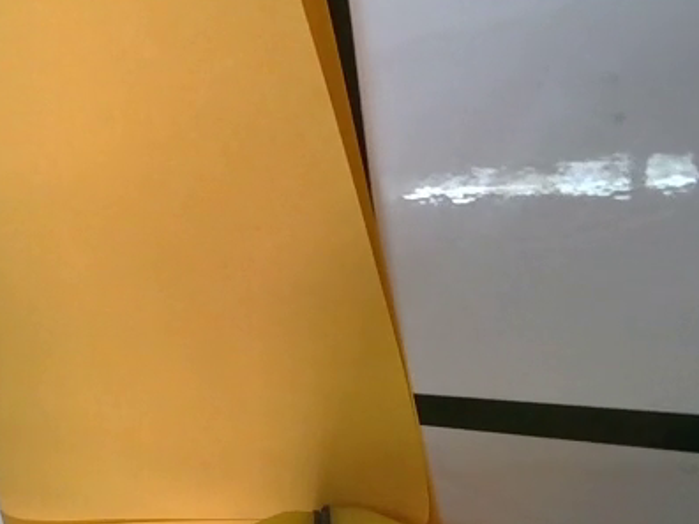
The camera is separated from the spot at pixel column 357, row 424 by 0.09 m.
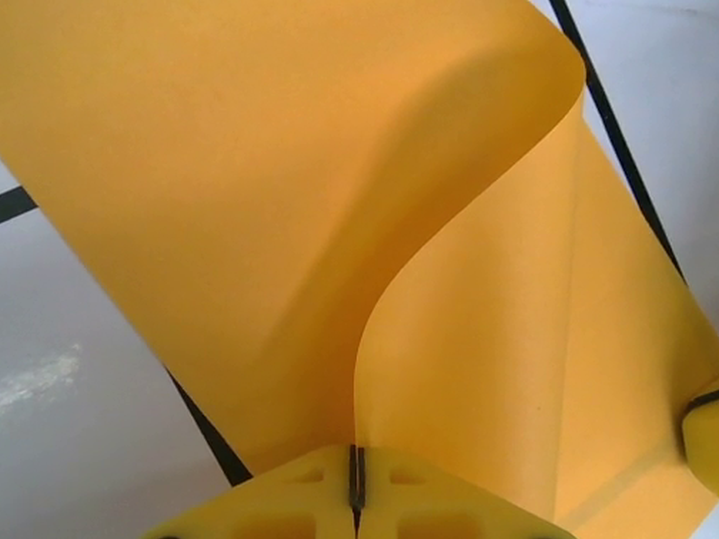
The camera is separated from the spot at pixel column 313, row 414 by 0.10 m.
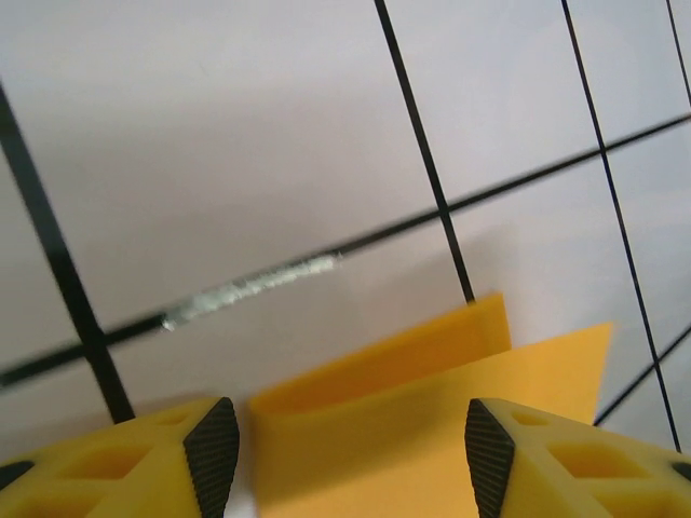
The camera is separated from the spot at pixel column 423, row 297 by 0.13 m.
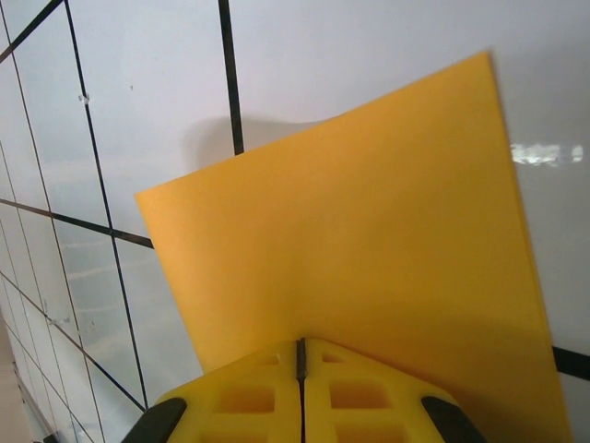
The camera is separated from the spot at pixel column 88, row 329 by 0.23 m.
